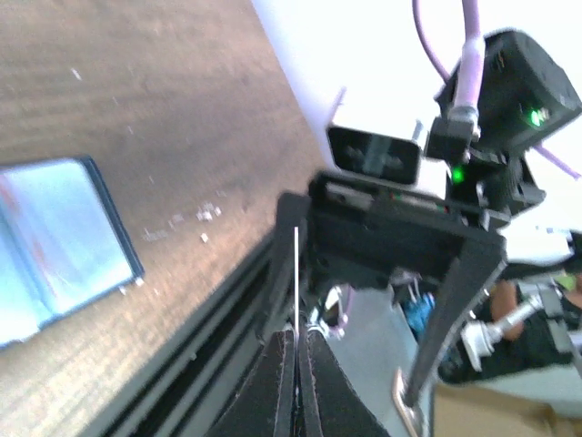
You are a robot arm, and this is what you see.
proximity winner the point at x=246, y=233 vs the point at x=225, y=54	The point at x=246, y=233.
estimated 3D distance, the point at x=246, y=233 to the card holder at x=64, y=240	22 centimeters.
the card holder at x=64, y=240/the point at x=269, y=225 closer to camera	The card holder at x=64, y=240.
